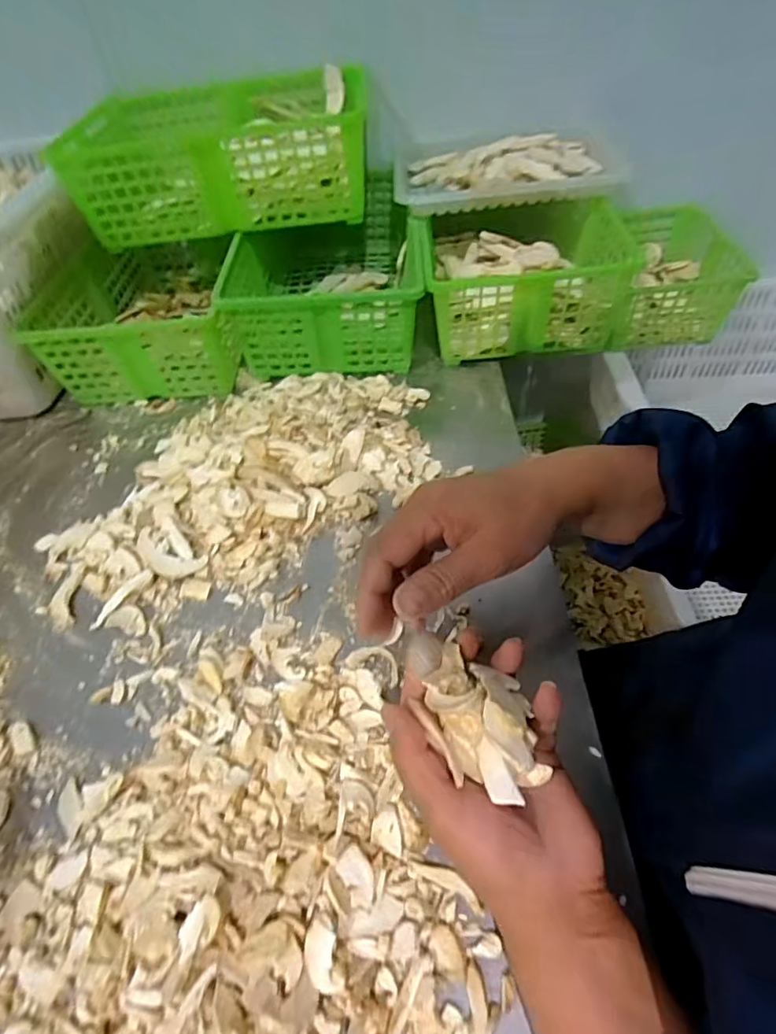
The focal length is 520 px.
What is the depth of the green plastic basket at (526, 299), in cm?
61.1
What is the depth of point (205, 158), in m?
0.582
